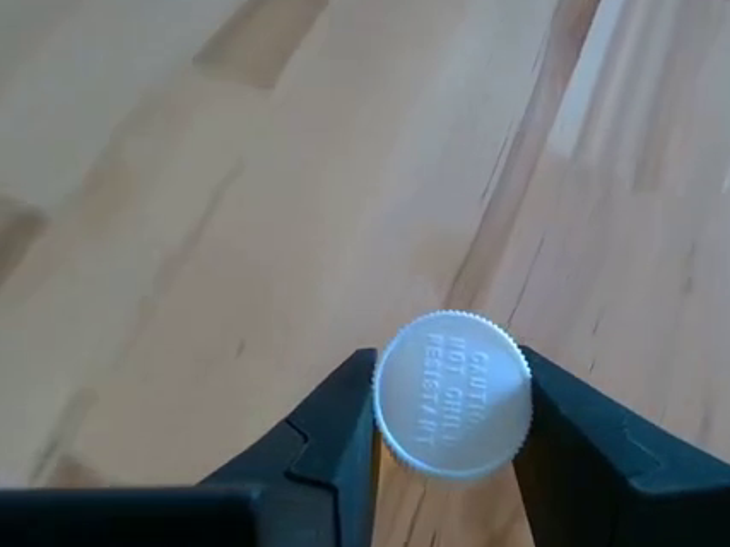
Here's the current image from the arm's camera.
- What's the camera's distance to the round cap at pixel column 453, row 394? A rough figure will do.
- 9 centimeters
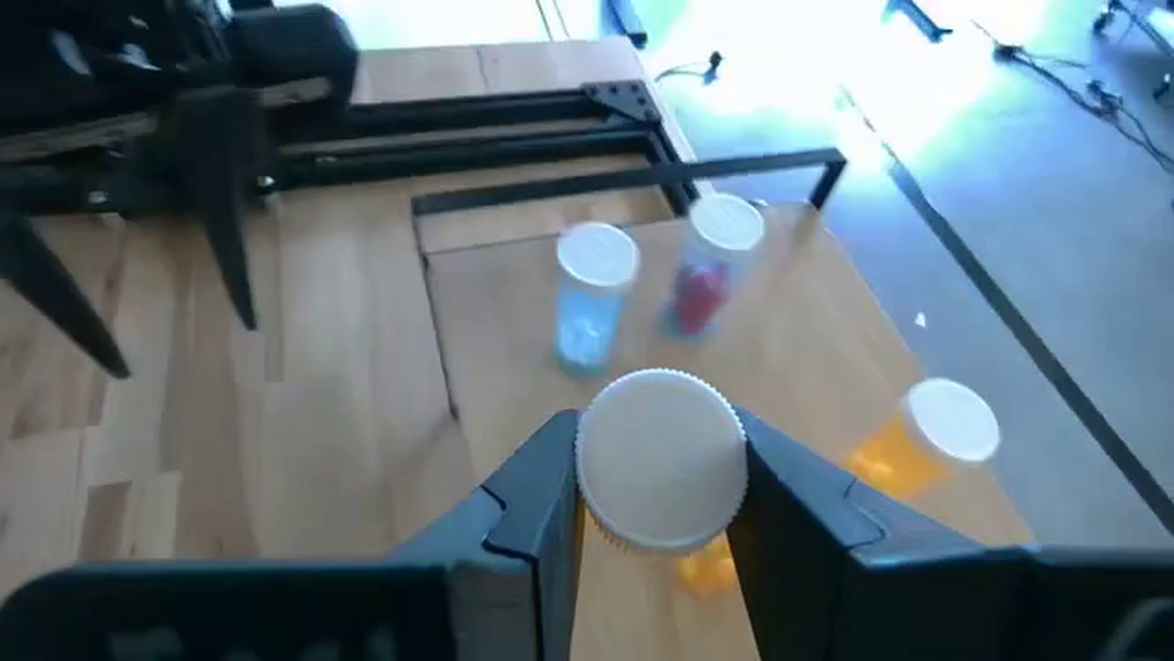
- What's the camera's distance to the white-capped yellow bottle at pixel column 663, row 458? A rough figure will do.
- 8 centimeters
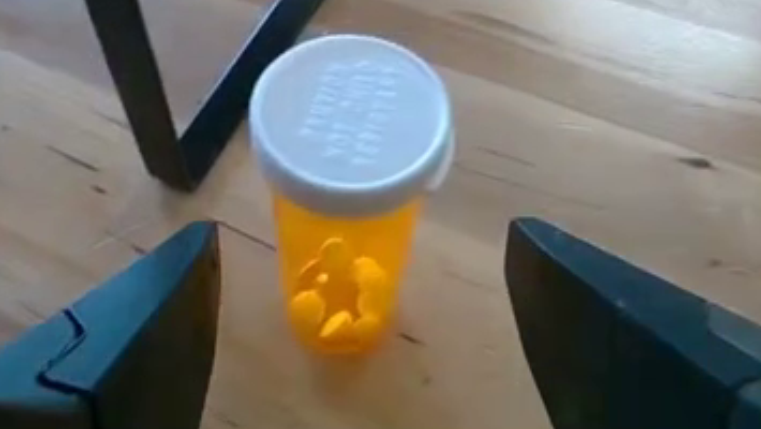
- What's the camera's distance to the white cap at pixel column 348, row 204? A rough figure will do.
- 8 centimeters
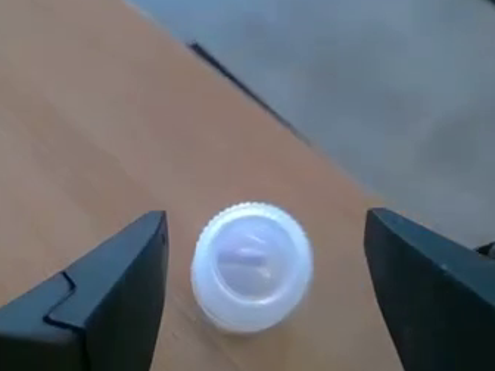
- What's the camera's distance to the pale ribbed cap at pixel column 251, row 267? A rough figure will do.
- 13 centimeters
